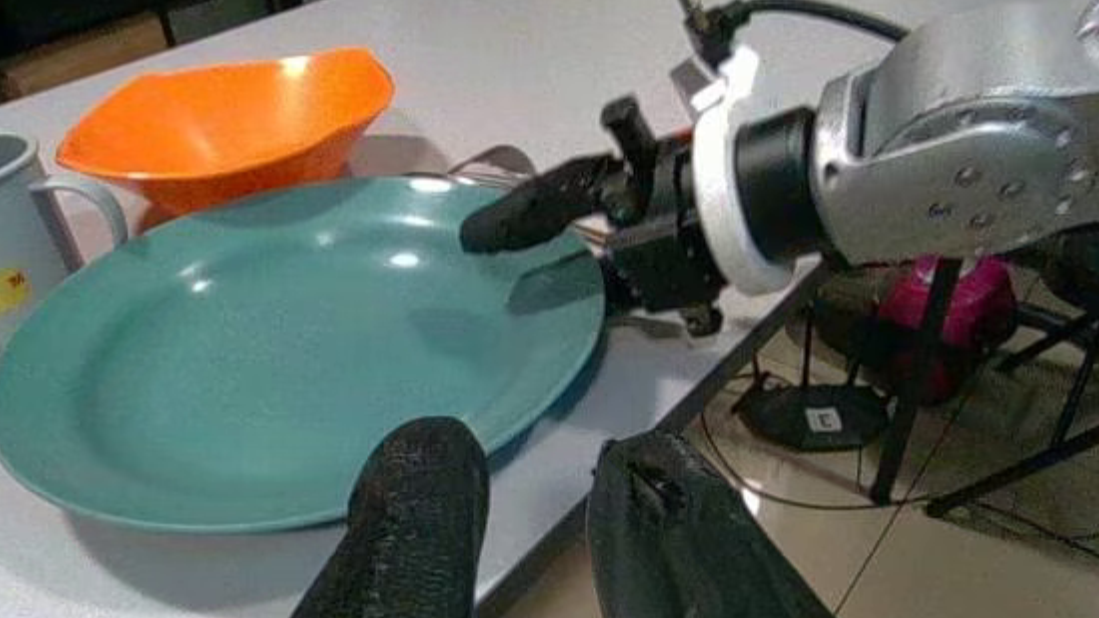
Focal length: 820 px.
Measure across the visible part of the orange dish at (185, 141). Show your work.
Actual size ≈ 15.6 cm
Edge pixels: (56, 159), (373, 116)
Size in the image = √((373 - 56)² + (159 - 116)²) = 320 px
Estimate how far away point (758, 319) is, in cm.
33.7
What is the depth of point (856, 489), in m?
1.146
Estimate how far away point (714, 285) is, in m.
0.279
